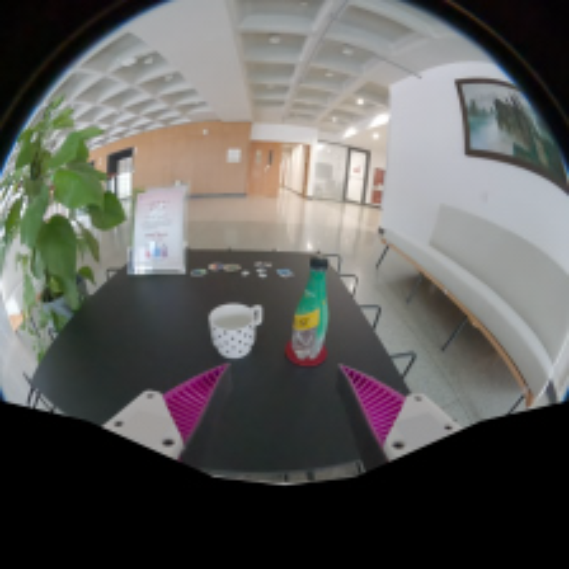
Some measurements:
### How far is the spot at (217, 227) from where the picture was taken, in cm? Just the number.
344.4

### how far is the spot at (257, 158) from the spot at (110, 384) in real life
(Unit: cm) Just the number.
728.5

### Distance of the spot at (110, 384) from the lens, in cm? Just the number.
28.7

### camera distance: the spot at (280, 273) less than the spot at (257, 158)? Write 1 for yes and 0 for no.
1

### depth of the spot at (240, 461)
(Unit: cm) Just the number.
23.0

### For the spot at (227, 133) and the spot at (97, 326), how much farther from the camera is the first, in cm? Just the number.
520.0

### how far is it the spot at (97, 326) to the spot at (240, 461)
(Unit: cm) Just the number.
49.3

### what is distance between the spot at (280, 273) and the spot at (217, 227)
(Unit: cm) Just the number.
297.7

